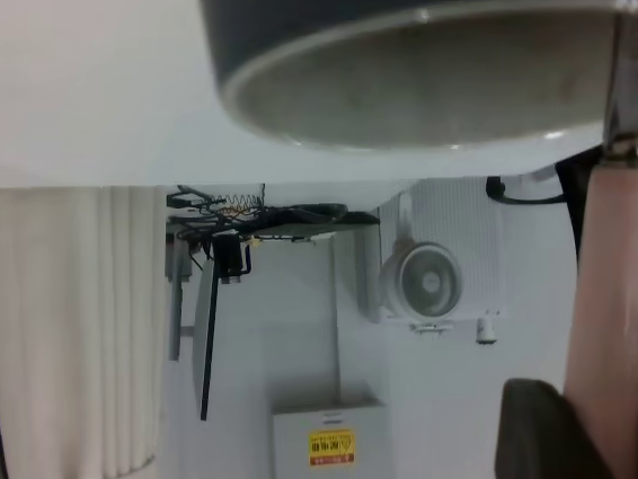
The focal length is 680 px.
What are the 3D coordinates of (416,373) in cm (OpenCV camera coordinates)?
(39.2, 54.0, 276.2)

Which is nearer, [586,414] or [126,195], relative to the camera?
[586,414]

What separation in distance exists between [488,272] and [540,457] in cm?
264.8

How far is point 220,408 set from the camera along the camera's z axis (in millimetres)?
2683

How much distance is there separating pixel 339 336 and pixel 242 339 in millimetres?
388

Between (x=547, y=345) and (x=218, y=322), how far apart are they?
4.390 feet

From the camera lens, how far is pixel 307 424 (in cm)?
265.6

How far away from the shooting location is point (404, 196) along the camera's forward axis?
2.441 m

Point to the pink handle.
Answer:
(612, 303)

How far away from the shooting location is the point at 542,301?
111.33 inches

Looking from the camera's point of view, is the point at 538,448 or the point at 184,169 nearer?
the point at 538,448

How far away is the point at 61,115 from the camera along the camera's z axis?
444 millimetres

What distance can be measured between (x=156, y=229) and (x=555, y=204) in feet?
7.751

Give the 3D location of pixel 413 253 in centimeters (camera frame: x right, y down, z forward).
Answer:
(32.8, 4.7, 239.0)

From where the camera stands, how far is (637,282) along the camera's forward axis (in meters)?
0.111

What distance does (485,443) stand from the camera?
2765mm

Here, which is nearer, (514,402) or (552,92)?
(514,402)

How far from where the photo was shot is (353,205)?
60.39 inches
